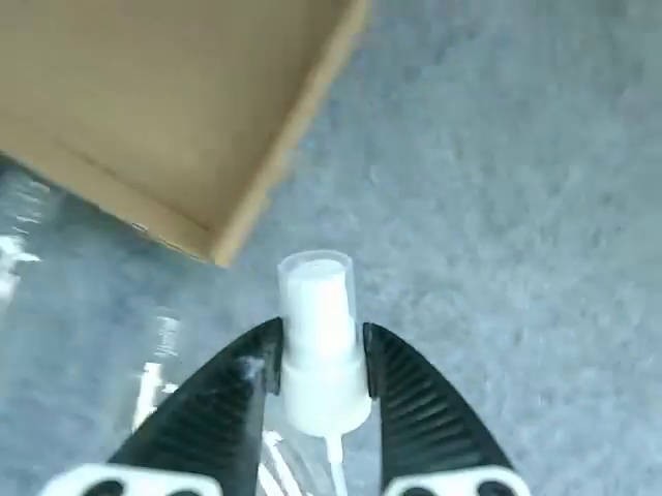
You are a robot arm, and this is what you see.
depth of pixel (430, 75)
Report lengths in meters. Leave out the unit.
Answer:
0.206
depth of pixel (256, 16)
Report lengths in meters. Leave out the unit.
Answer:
0.192
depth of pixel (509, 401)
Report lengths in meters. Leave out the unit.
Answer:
0.244
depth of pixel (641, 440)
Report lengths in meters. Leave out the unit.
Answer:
0.257
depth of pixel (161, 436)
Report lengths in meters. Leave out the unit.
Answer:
0.082
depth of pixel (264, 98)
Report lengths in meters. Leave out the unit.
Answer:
0.200
